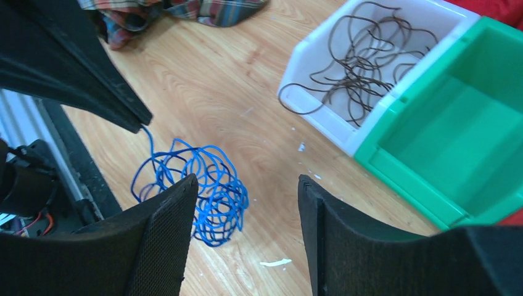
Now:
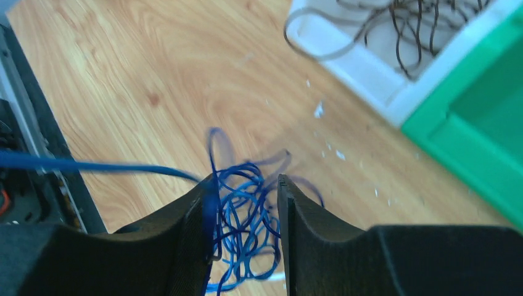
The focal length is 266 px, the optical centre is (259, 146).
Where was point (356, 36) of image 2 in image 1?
[323, 99]
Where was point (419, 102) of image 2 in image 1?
[361, 140]
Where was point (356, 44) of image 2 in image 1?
[323, 105]
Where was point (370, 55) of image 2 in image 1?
[332, 112]
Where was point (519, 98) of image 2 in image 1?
[421, 139]
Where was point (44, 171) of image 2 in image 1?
[81, 197]
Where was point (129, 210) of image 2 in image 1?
hidden
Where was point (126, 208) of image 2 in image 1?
hidden
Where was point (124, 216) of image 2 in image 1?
hidden
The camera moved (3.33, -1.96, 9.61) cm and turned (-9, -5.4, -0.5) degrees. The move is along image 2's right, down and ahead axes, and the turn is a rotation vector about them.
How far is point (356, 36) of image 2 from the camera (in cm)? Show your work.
Same point in image 1: (323, 99)
Lens distortion: small
With the camera's turn undone = (323, 99) rotated by (9, 5.4, 0.5) degrees = (354, 53)
Parallax in y = 53 − 36 = 17 px
Pixels from centre = 53 − 146 = -93 px
Depth = (focal length × move down − pixels from centre × move ahead) / parallax = (266 × (-1.96) − (-93) × 9.61) / 17 = (-521.36 − (-893.73)) / 17 = 372.37 / 17 = 21.9 cm
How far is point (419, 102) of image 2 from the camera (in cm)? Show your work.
Same point in image 1: (361, 140)
Lens distortion: small
With the camera's turn undone = (361, 140) rotated by (9, 5.4, 0.5) degrees = (393, 98)
Parallax in x = 393 − 419 = -26 px
Pixels from centre = 393 − 259 = 134 px
Depth = (focal length × move right − pixels from centre × move ahead) / parallax = (266 × 3.33 − 134 × 9.61) / (-26) = (885.78 − 1287.74) / (-26) = -401.96 / (-26) = 15.5 cm
